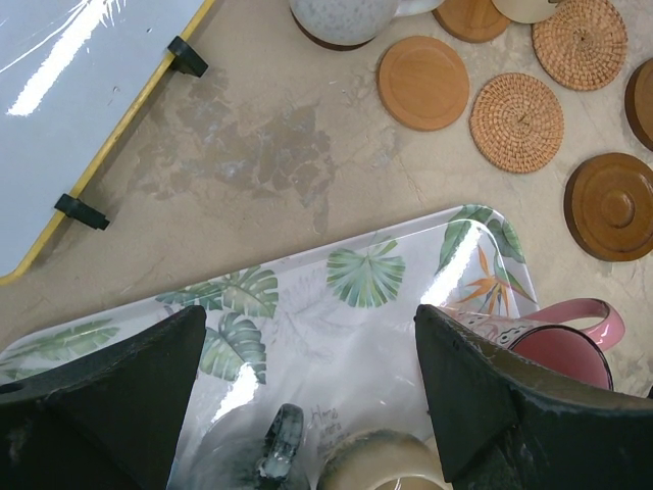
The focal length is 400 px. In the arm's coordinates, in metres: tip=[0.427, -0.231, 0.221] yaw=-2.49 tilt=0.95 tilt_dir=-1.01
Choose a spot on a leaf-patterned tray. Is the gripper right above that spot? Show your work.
Leaf-patterned tray: at (309, 329)
Going straight down, the gripper lands at: (291, 302)
Error right in the picture ≈ 0.015 m
Error up in the picture ≈ -0.023 m
Picture right, in the arm's axes = (cos(yaw), sin(yaw)) = (cos(-2.49), sin(-2.49)) = (-0.795, -0.606)
Picture up, in the arm's axes = (-sin(yaw), cos(yaw)) = (0.606, -0.795)
Move = error right × picture right + error up × picture up = 0.015 × (-0.795, -0.606) + (-0.023) × (0.606, -0.795) = (-0.026, 0.009) m
Goal = tip + move = (0.427, -0.231) + (-0.026, 0.009) = (0.401, -0.222) m
Length of the move = √((-0.026)² + 0.009²) = 0.028 m
Lined up (within 0.02 m)? 0.028 ≥ 0.02, so no
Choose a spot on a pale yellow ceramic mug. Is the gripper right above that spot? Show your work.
Pale yellow ceramic mug: at (374, 459)
Going straight down, the gripper lands at: (291, 302)
Error right in the picture ≈ 0.055 m
Error up in the picture ≈ -0.105 m
Picture right, in the arm's axes = (cos(yaw), sin(yaw)) = (cos(-2.49), sin(-2.49)) = (-0.795, -0.606)
Picture up, in the arm's axes = (-sin(yaw), cos(yaw)) = (0.606, -0.795)
Move = error right × picture right + error up × picture up = 0.055 × (-0.795, -0.606) + (-0.105) × (0.606, -0.795) = (-0.107, 0.050) m
Goal = tip + move = (0.427, -0.231) + (-0.107, 0.050) = (0.320, -0.181) m
Length of the move = √((-0.107)² + 0.050²) = 0.118 m
Lined up (within 0.02 m)? 0.118 ≥ 0.02, so no
